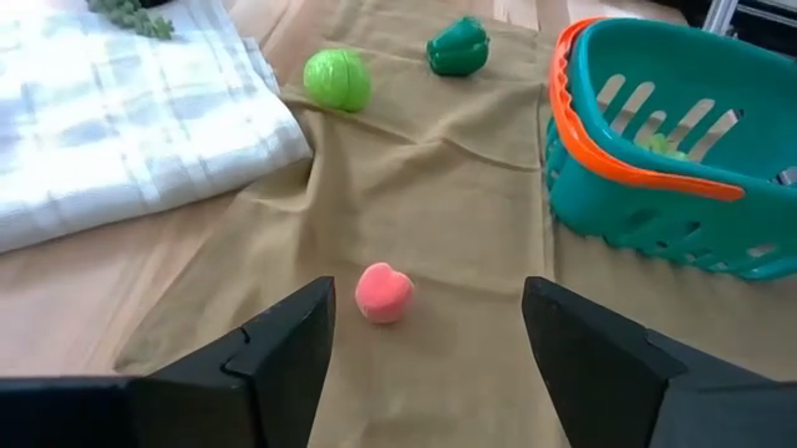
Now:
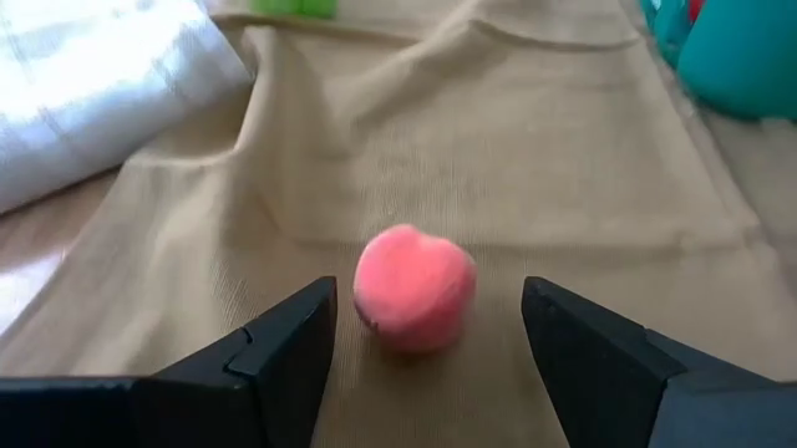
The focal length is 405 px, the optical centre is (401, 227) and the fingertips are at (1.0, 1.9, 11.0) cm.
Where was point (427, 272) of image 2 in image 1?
[390, 287]
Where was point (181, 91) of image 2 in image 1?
[274, 159]
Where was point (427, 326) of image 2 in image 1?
[388, 310]
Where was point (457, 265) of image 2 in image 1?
[405, 286]
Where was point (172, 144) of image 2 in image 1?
[265, 189]
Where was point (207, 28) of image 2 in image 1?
[292, 123]
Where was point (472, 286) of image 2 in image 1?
[410, 296]
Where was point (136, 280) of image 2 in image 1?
[240, 263]
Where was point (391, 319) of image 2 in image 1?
[372, 305]
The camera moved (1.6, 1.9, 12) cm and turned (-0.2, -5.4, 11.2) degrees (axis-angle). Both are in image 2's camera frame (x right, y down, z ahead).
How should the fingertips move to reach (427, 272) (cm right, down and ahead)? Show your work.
In image 1: (390, 287)
Lens distortion: small, but the shift is too small to rely on once the turn is undone
Depth ≈ 9.8 cm
Right of the camera = (x − centre x) × depth / focal length = (427 − 401) × 9.8 / 405 = 0.6 cm
Down from the camera = (y − centre y) × depth / focal length = (272 − 227) × 9.8 / 405 = 1.1 cm
From the fingertips = (right, down, depth) − fingertips = (0.6, 1.1, 9.8) − (1.0, 1.9, 11.0) = (-0.4, -0.8, -1.2) cm
Is that point where the fingertips would close? maybe
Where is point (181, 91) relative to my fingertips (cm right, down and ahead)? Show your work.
In image 1: (274, 159)
Lens distortion: small
With the camera's turn undone = (274, 159) rotated by (0.2, 5.4, -11.2) degrees = (304, 181)
Parallax in x = 304 − 181 = 123 px
Pixels from centre = 304 − 401 = -97 px
Depth = (focal length × move right − pixels from centre × move ahead) / parallax = (405 × 1.6 − (-97) × 12) / 123 = (648 − (-1164)) / 123 = 1812 / 123 = 14.7 cm
Right of the camera = (x − centre x) × depth / focal length = (181 − 401) × 14.7 / 405 = -8.0 cm
Down from the camera = (y − centre y) × depth / focal length = (91 − 227) × 14.7 / 405 = -4.9 cm
From the fingertips = (right, down, depth) − fingertips = (-8.0, -4.9, 14.7) − (1.0, 1.9, 11.0) = (-9.0, -6.8, 3.7) cm
Is that point where the fingertips would close? no
